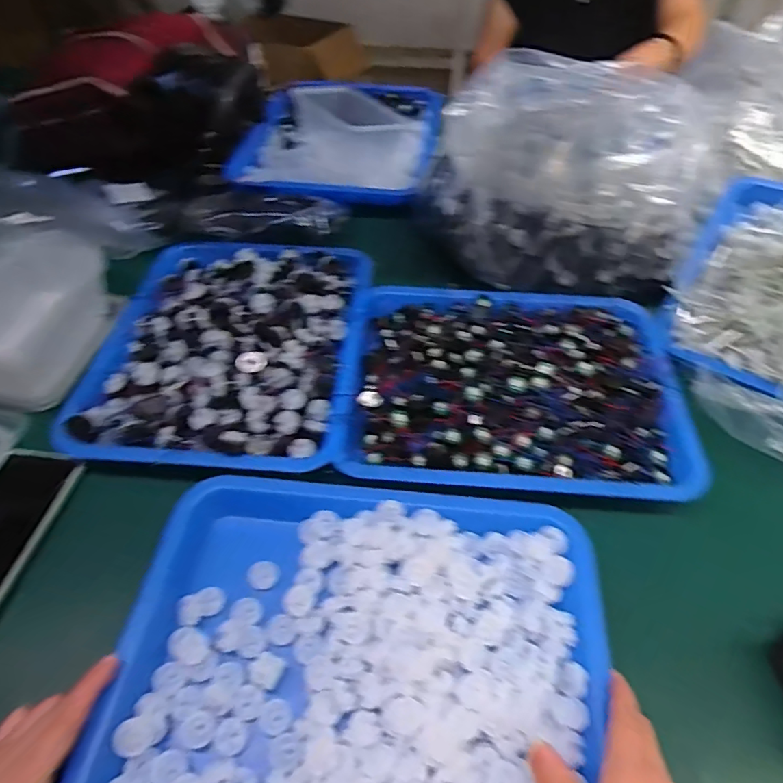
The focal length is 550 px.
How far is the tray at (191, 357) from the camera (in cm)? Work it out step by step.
Opposite edges: (52, 427), (335, 427)
Real span ≈ 28.2 cm
Apparent span = 335 - 52 = 283 px
Distance = focal length · real span / apparent span = 550 · 28.2 / 283 = 54.8 cm
